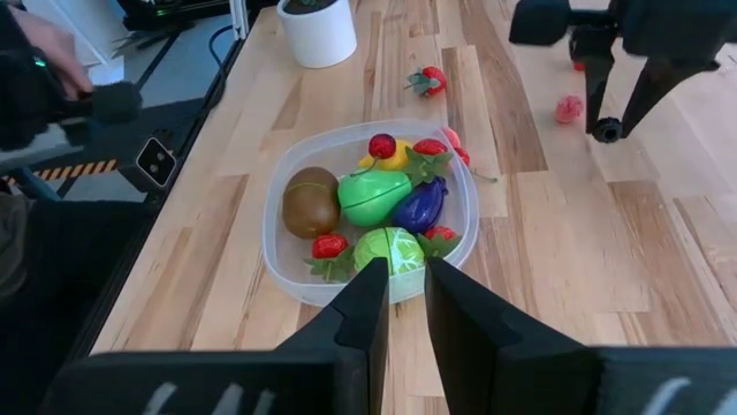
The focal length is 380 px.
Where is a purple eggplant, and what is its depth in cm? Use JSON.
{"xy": [416, 214], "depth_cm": 28.2}
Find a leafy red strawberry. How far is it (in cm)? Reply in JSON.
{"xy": [428, 81], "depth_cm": 42.4}
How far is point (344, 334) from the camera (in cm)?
6.3
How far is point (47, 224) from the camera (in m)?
0.47
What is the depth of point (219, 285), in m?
0.34
